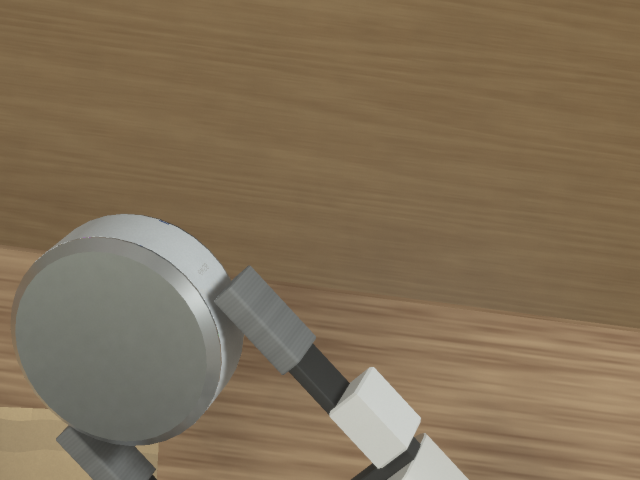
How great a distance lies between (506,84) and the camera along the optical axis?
66.48 inches

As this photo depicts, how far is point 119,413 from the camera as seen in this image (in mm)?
601

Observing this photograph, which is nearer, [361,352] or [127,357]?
[127,357]

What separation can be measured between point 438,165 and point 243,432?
99.2cm

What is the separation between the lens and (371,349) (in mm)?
714

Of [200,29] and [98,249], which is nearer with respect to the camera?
[98,249]

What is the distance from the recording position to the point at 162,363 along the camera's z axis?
58.8 cm

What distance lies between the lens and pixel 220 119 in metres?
1.668

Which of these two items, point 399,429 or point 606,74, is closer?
point 399,429

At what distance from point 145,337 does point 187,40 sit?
3.684ft

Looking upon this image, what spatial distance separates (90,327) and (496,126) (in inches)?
44.63

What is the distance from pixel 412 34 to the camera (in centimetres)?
169.2

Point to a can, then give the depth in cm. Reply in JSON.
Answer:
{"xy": [125, 329], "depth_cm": 58.7}

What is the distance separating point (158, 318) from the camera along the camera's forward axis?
1.908ft

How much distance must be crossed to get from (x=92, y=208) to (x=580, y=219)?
1.673 feet

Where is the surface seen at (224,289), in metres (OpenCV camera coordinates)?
(-0.035, 0.018, 0.586)

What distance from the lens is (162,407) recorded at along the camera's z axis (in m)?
0.594

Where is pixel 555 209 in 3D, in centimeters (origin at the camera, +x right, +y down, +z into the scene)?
(24.7, -3.2, 167.1)
